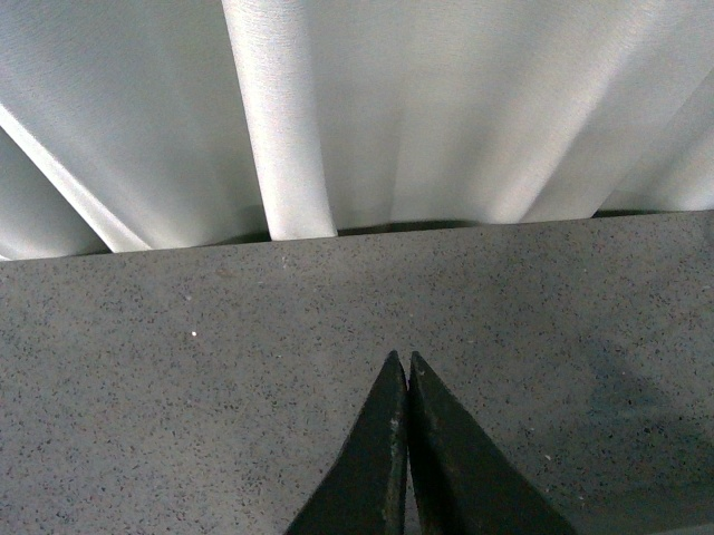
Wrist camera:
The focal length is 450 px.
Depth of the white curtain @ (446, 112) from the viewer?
The distance between the lens and the white curtain @ (446, 112) is 11.9 in.

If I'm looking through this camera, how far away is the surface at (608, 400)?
The distance from the camera to the surface at (608, 400) is 12.2 in.

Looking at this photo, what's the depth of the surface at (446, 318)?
In this image, the depth of the surface at (446, 318) is roughly 13.4 in.

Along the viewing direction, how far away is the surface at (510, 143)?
The surface at (510, 143) is at a depth of 12.9 in.

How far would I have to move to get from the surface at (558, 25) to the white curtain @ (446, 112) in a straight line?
A straight line from the surface at (558, 25) to the white curtain @ (446, 112) would be 3.2 in long.

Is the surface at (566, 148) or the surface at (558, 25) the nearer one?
Depth-wise, of the surface at (566, 148) and the surface at (558, 25), the nearer is the surface at (558, 25).

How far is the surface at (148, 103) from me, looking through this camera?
The surface at (148, 103) lies at roughly 10.0 in from the camera.

